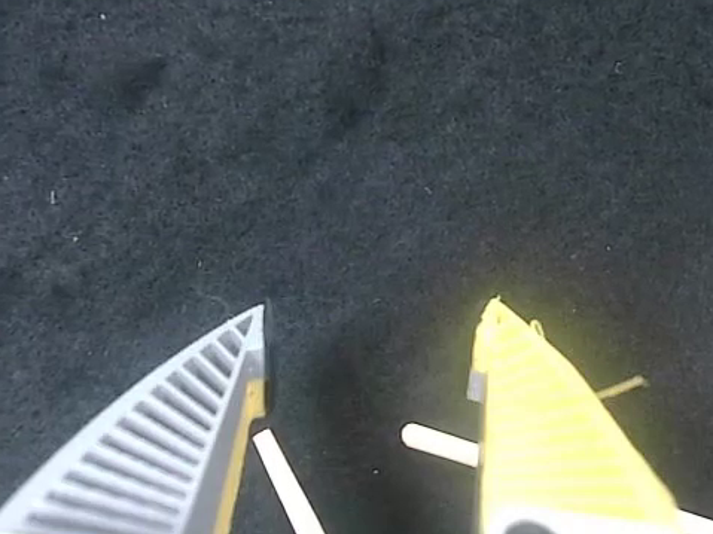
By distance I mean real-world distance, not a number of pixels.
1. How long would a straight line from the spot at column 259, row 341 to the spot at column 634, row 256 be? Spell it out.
eleven centimetres
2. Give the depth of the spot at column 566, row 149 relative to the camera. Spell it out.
eighteen centimetres
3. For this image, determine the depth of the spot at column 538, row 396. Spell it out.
eleven centimetres
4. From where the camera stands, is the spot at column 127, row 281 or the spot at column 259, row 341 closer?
the spot at column 259, row 341
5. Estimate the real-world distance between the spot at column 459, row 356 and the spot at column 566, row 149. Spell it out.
six centimetres
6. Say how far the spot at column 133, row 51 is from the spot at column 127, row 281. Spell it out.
six centimetres
